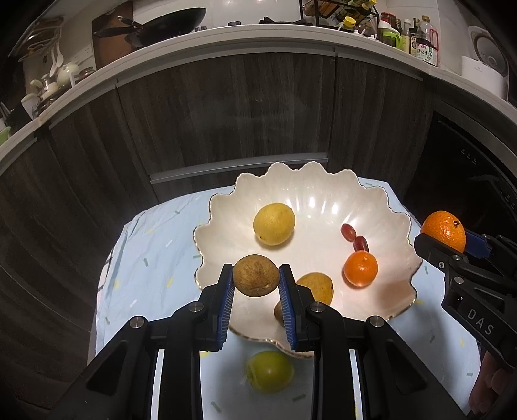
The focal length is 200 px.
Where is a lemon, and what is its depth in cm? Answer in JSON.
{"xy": [273, 222], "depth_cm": 25.0}
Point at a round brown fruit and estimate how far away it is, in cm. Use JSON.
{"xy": [255, 274], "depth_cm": 10.6}
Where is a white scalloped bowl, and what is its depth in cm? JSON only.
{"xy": [323, 200], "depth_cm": 31.3}
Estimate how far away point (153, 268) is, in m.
0.269
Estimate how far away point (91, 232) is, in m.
0.640
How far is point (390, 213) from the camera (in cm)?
24.2
